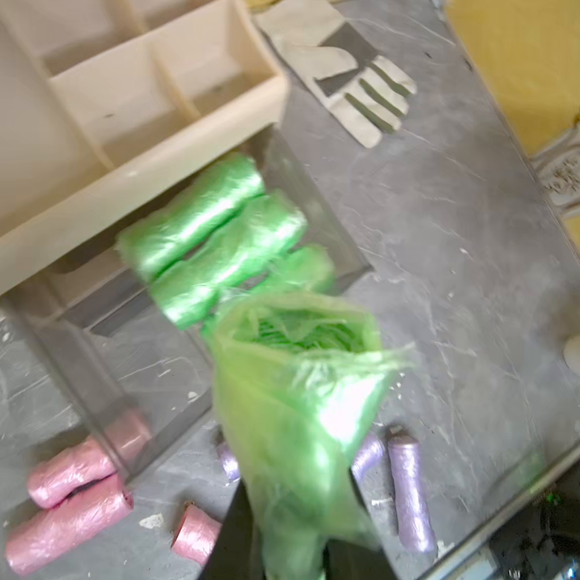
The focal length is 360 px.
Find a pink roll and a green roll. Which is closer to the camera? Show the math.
Pink roll: at (93, 509), depth ≈ 32.2 cm
Green roll: at (157, 241), depth ≈ 22.9 cm
Depths: 22.9 < 32.2
Answer: green roll
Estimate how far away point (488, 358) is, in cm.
47.6
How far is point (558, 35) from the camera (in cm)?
52.5
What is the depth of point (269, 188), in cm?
27.0
